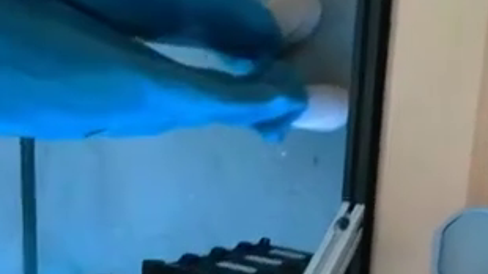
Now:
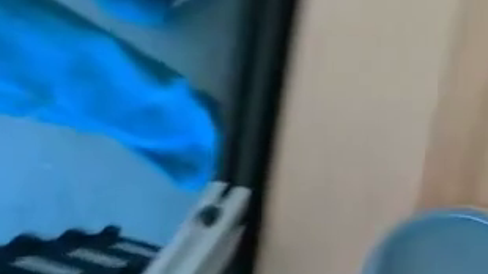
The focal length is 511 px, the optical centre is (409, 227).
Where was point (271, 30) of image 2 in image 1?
[369, 109]
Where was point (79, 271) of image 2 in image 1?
[254, 268]
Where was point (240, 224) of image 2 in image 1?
[360, 227]
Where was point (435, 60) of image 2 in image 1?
[468, 117]
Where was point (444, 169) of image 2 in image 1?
[479, 182]
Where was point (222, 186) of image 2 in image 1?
[348, 204]
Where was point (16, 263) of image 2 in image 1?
[218, 265]
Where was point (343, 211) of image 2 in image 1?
[421, 214]
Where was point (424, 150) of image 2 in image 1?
[466, 172]
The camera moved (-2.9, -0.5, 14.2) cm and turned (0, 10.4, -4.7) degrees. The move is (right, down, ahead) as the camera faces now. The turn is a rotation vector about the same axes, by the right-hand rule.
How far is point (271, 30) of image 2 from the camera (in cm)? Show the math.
In image 1: (369, 109)
Lens distortion: small
Without the rotation = (369, 109) rotated by (0, -10.4, 4.7) degrees = (284, 99)
Shift in y = 99 - 30 = 69 px
Pixels from centre = 99 - 227 = -128 px
Depth = (focal length × move down - pixels from centre × move ahead) / shift = (511 × (-0.5) - (-128) × 14.2) / 69 = (-255.5 - (-1817.6)) / 69 = 1562.1 / 69 = 22.6 cm
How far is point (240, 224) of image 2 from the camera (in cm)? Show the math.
In image 1: (360, 227)
Lens distortion: small
Without the rotation = (360, 227) rotated by (0, -10.4, 4.7) degrees = (264, 219)
Shift in x = 264 - 240 = 24 px
Pixels from centre = 264 - 409 = -145 px
Depth = (focal length × move right - pixels from centre × move ahead) / shift = (511 × (-2.9) - (-145) × 14.2) / 24 = (-1481.9 - (-2059)) / 24 = 577.1 / 24 = 24.0 cm
